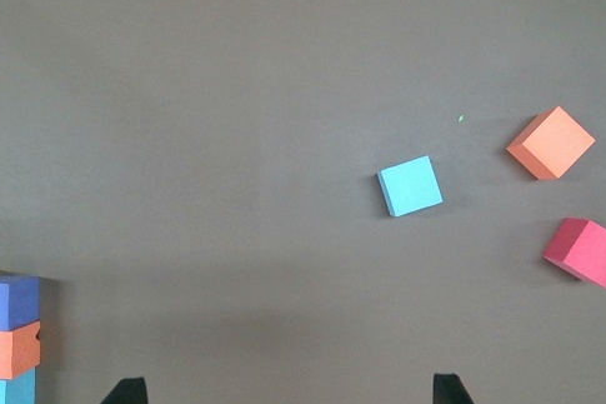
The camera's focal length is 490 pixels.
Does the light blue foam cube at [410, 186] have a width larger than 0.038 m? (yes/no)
yes
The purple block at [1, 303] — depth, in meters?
0.590 m
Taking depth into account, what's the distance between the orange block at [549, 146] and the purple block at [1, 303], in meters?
0.688 m
